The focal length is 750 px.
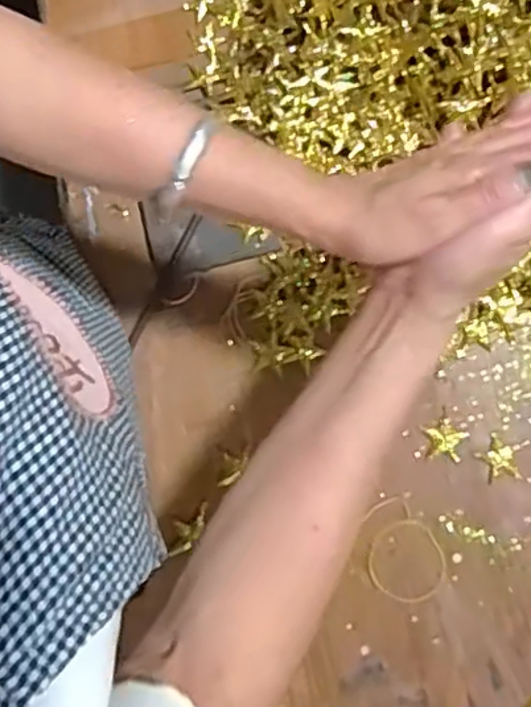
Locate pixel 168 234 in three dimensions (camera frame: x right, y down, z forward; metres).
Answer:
(-0.075, -0.094, 0.580)

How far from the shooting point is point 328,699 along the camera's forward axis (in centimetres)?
59.2

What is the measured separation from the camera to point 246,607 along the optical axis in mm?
383

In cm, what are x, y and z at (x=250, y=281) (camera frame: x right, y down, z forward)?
(-1.1, -5.8, 58.6)

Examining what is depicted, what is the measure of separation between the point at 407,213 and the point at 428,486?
291 millimetres

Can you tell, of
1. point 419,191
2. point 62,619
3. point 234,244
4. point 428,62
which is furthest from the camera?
point 234,244

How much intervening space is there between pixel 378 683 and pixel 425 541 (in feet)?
0.322

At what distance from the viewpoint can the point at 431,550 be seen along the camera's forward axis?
1.927 feet

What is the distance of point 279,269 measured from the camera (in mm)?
582

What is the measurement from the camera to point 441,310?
1.199 feet

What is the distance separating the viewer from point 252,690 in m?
0.379

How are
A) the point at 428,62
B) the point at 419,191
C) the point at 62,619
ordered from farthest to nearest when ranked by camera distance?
the point at 428,62 → the point at 419,191 → the point at 62,619

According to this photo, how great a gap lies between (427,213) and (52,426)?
7.30 inches

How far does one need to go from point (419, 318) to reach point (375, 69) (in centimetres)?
24.8

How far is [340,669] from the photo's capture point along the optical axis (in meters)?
0.593

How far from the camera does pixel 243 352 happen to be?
58.9cm

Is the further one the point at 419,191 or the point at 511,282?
the point at 511,282

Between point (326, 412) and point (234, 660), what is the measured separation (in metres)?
0.113

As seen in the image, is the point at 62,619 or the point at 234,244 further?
the point at 234,244

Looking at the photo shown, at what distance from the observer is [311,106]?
0.548 m

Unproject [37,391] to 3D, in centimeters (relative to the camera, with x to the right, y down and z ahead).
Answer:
(-8.1, 1.0, 28.5)

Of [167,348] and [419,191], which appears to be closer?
[419,191]

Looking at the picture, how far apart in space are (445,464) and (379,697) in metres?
0.159
